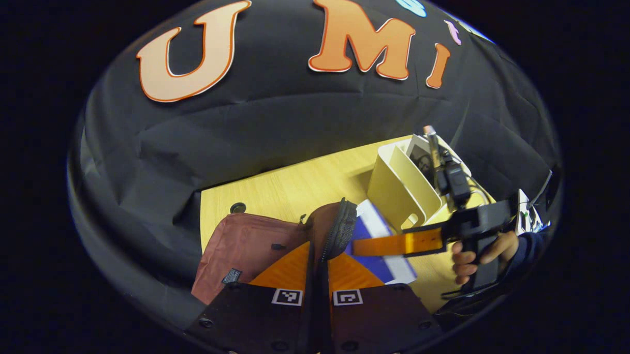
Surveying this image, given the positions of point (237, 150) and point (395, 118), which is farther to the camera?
point (395, 118)

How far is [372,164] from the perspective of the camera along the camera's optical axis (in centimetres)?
68.1

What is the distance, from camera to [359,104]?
0.517 meters

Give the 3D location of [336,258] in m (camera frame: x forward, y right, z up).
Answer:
(0.110, 0.016, -0.069)

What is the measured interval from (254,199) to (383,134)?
667mm

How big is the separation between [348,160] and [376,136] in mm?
211

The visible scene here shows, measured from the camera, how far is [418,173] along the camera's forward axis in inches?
15.68

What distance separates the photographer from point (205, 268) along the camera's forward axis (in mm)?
254

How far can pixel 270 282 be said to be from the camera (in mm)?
73

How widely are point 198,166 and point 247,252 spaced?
1.181ft

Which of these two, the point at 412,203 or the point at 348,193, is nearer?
the point at 412,203

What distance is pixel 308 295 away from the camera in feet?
0.210

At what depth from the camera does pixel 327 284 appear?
76 millimetres

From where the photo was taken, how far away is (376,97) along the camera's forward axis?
0.511 meters

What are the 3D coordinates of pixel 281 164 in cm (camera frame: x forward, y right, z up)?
(63.6, -12.9, 5.6)

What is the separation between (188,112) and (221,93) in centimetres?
10.7

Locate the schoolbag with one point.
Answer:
(246, 245)

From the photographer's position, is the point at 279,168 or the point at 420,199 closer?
the point at 420,199
